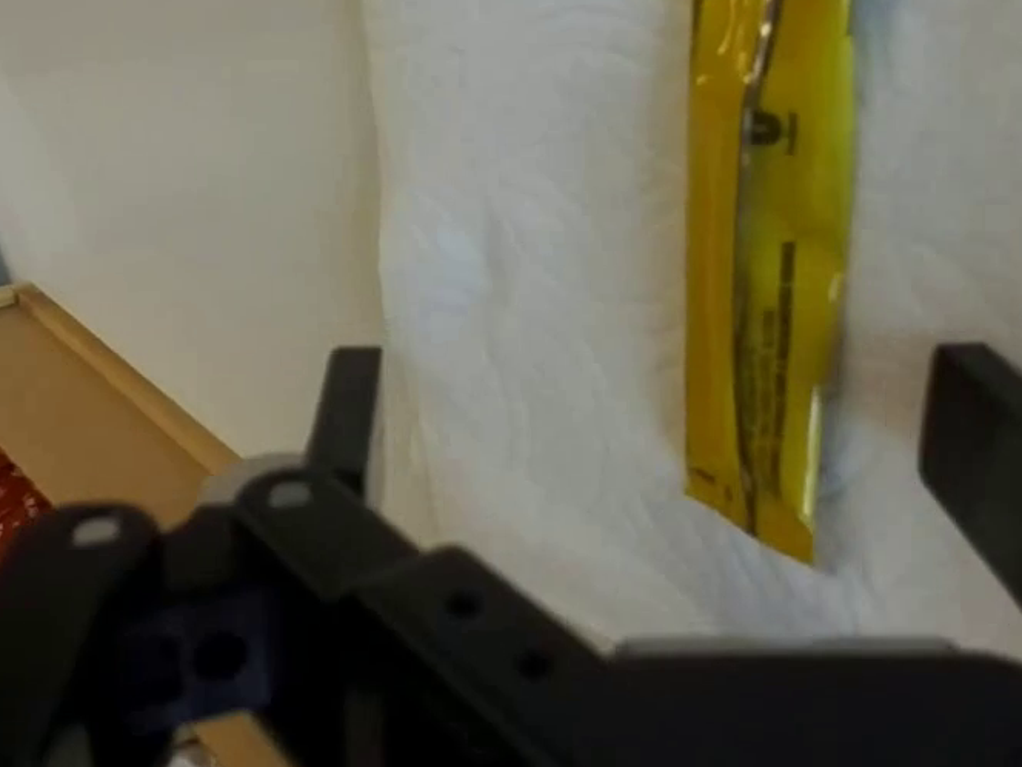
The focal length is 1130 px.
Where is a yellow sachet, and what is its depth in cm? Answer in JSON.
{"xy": [794, 227], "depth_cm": 16.6}
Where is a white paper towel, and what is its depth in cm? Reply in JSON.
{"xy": [521, 150], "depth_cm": 20.9}
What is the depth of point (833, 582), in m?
0.183
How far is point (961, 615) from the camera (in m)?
0.166
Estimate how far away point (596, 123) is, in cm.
19.4
